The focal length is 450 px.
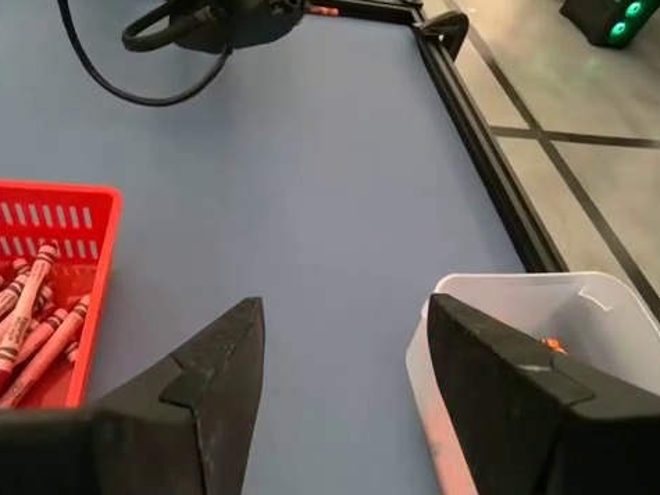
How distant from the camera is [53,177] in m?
0.308

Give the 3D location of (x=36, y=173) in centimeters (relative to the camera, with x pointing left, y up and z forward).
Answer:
(20.7, 5.3, 30.6)

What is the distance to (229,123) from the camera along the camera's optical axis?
15.17 inches

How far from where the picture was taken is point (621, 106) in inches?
96.19

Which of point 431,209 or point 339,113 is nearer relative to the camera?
point 431,209

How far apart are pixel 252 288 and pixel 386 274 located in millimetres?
96

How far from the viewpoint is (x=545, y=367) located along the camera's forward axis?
0.070 meters

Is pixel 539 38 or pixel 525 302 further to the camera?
pixel 539 38

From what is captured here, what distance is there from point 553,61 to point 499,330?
300.9cm

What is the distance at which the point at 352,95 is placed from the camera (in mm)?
453

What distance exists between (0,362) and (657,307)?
181.0 cm

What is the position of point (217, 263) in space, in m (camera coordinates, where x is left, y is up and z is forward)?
(0.075, -0.011, 0.296)

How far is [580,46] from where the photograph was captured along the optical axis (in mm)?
2847

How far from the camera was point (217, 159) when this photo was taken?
0.355m

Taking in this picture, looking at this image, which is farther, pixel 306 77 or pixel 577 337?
pixel 306 77

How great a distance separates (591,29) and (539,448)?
3650mm

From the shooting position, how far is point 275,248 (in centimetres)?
31.5
